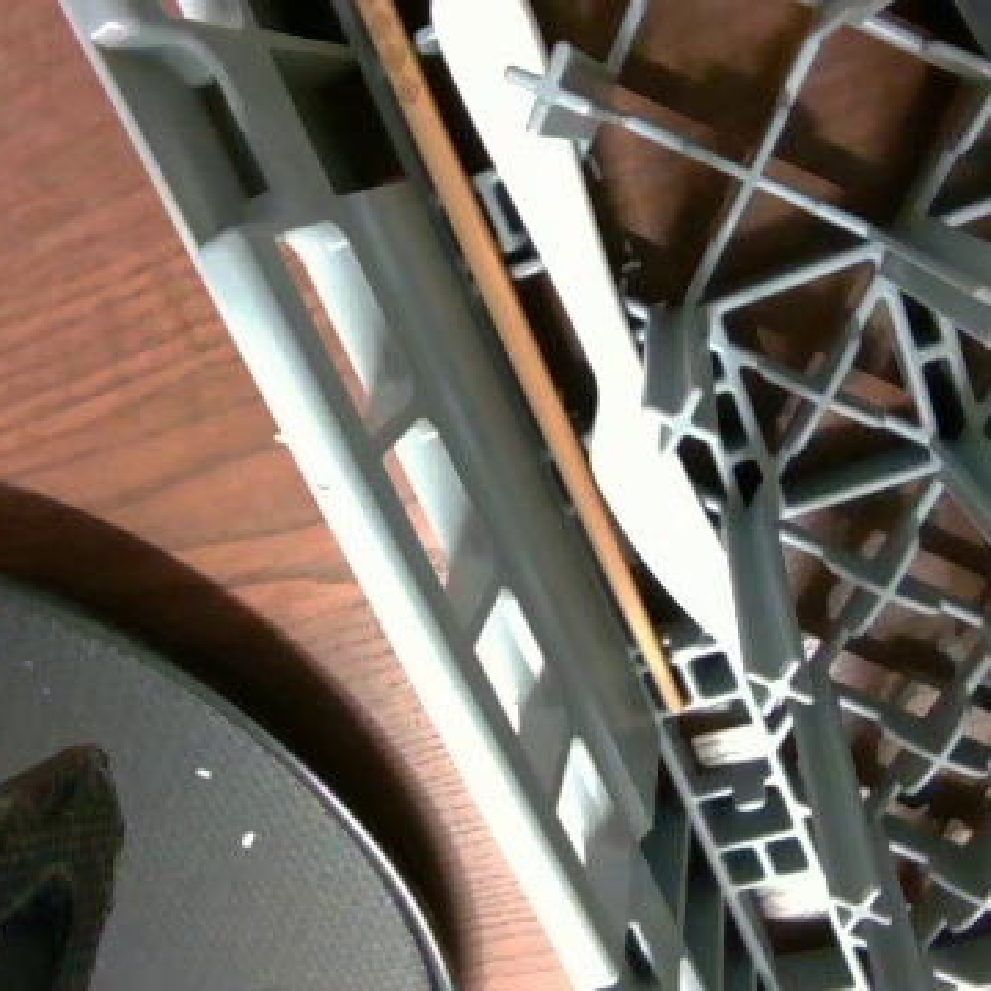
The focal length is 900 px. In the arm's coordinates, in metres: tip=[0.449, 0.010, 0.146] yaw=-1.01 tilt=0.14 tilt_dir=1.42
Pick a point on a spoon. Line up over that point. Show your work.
Spoon: at (640, 463)
Where the gripper would land: (630, 464)
Offset right in the picture ≈ 0.003 m
Offset up in the picture ≈ 0.001 m
Picture right, in the arm's axes = (cos(yaw), sin(yaw)) = (cos(-1.01), sin(-1.01)) = (0.532, -0.847)
Picture up, in the arm's axes = (-sin(yaw), cos(yaw)) = (0.847, 0.532)
Move = offset right × picture right + offset up × picture up = 0.003 × (0.532, -0.847) + 0.001 × (0.847, 0.532) = (0.002, -0.002) m
New position = tip + move = (0.449, 0.010) + (0.002, -0.002) = (0.451, 0.008) m
Distance to move = √(0.002² + (-0.002)²) = 0.003 m
Lined up already (within 0.02 m)? 0.003 < 0.02, so yes
